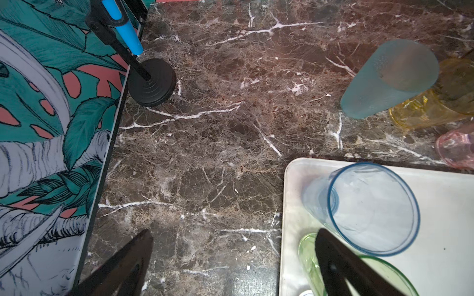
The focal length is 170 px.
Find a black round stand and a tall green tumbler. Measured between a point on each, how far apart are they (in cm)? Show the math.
Black round stand: pixel (150, 93), depth ≈ 37.3 cm
Tall green tumbler: pixel (400, 70), depth ≈ 22.2 cm
Gap across the image ≈ 40.9 cm
Depth gap = 37.3 - 22.2 = 15.1 cm
Total distance = √(gap across the image² + depth gap²) = √(40.9² + 15.1²) = 43.6 cm
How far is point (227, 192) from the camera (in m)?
0.322
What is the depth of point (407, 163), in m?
0.298
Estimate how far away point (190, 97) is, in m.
0.380
